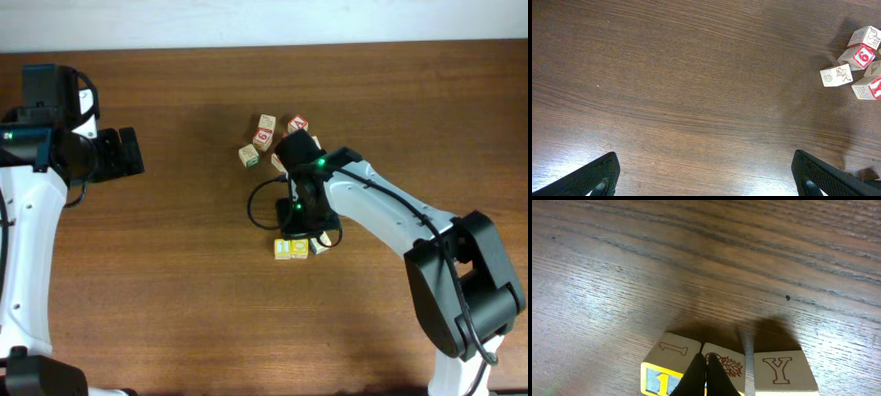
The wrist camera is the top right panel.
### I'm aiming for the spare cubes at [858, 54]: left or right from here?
I'm going with right.

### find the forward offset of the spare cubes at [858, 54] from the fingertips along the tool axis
22.1 cm more.

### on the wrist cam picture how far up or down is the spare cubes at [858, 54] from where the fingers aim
About 1.0 cm up.

